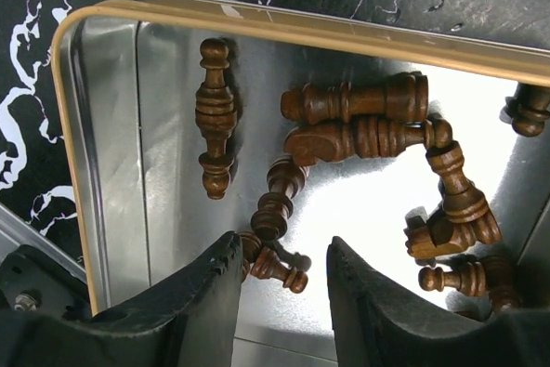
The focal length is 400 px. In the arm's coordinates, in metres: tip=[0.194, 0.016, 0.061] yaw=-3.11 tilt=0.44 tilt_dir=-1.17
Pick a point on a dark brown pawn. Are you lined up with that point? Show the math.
Dark brown pawn: at (215, 111)
Going straight down, the gripper lands at: (291, 214)
Offset right in the image ~ -0.032 m
Offset up in the image ~ 0.042 m
Image right, in the arm's axes = (cos(yaw), sin(yaw)) = (cos(-3.11), sin(-3.11)) = (-1.000, -0.032)
Image up, in the arm's axes = (-sin(yaw), cos(yaw)) = (0.032, -1.000)
Move = offset right * image right + offset up * image up = -0.032 * (-1.000, -0.032) + 0.042 * (0.032, -1.000) = (0.033, -0.041) m
New position = tip + move = (0.194, 0.016) + (0.033, -0.041) = (0.227, -0.025) m
Distance to move = sqrt(0.033**2 + (-0.041)**2) = 0.053 m
Lined up (within 0.02 m)? 0.053 >= 0.02, so no
